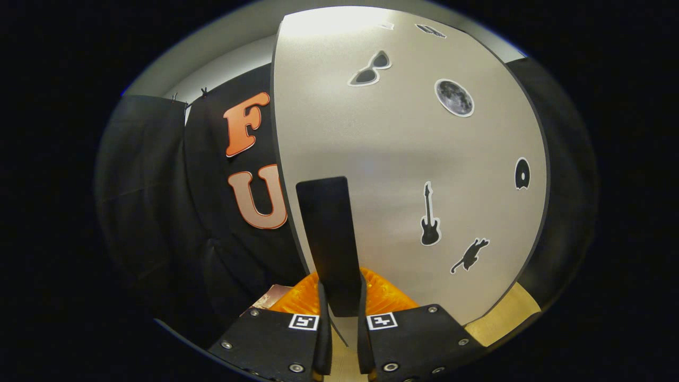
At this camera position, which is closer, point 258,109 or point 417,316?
point 417,316

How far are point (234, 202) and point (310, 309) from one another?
0.718 meters

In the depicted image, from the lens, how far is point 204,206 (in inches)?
25.21

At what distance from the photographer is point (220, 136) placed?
596 millimetres

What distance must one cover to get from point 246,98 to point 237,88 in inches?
5.06

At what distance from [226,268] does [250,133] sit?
29.95 inches

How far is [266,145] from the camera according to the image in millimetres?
590

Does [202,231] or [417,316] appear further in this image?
[202,231]

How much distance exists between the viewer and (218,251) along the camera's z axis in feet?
2.209

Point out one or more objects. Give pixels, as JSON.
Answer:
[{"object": "shoe cabinet door", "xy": [403, 154]}, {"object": "black upright bar handle", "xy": [326, 233]}]

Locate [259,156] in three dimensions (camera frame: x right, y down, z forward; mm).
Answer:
(-331, -183, 600)

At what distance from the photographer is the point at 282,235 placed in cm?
64.4

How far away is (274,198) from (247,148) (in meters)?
0.264

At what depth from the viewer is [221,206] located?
645 millimetres

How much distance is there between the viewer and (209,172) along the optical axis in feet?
2.035

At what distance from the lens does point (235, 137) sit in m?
0.594

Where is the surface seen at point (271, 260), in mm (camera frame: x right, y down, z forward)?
(-322, 313, 671)
